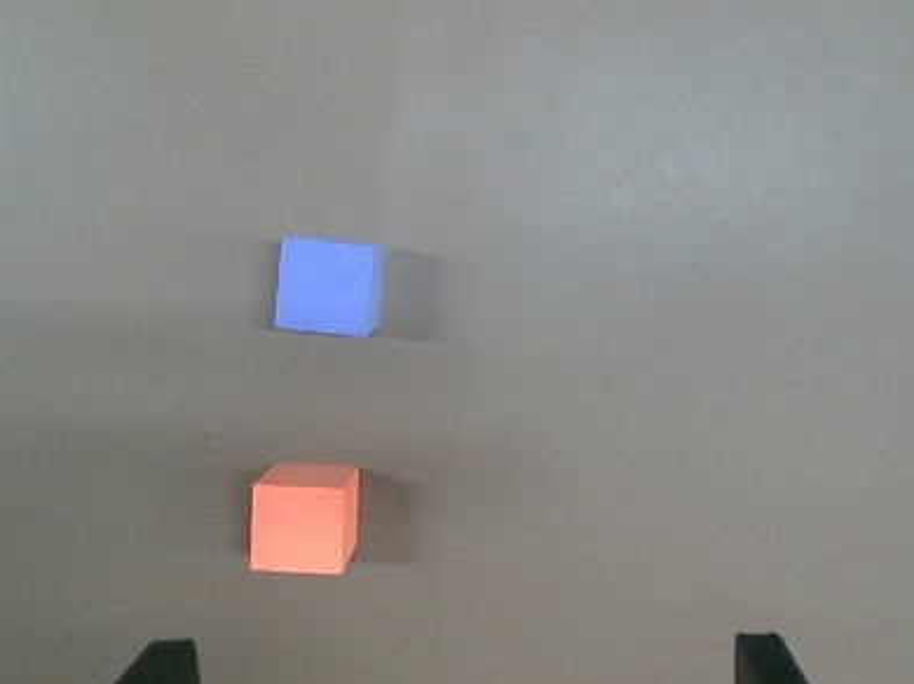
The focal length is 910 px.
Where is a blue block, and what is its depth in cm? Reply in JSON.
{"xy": [326, 277], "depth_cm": 59.6}
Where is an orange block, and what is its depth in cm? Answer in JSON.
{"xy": [301, 500], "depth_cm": 61.5}
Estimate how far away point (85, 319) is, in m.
0.66
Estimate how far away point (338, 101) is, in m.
0.64
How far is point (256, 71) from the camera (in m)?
0.64
